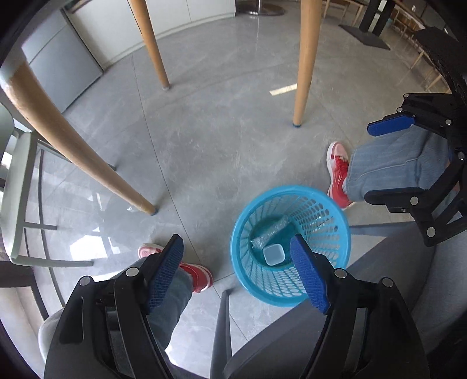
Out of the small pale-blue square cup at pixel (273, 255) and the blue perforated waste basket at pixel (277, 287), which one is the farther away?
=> small pale-blue square cup
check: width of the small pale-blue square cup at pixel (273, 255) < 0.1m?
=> Yes
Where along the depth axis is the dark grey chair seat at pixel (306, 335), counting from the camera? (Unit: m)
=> 0.123
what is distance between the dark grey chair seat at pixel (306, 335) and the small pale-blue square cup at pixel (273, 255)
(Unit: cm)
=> 40.2
